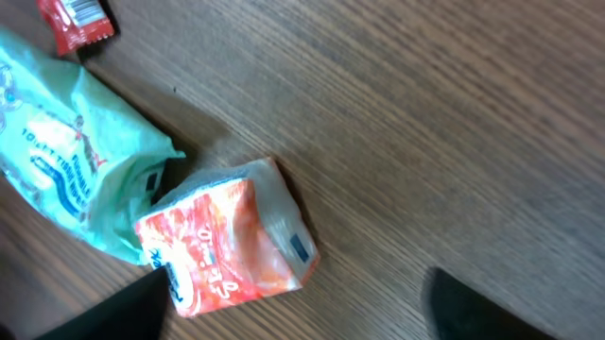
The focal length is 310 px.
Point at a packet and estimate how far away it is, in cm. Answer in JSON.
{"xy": [85, 152], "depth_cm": 13.1}
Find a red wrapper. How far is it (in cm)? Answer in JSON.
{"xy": [77, 19], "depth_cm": 14.1}
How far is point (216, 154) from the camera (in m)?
0.147
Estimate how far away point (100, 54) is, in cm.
15.3
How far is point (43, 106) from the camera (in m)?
0.139
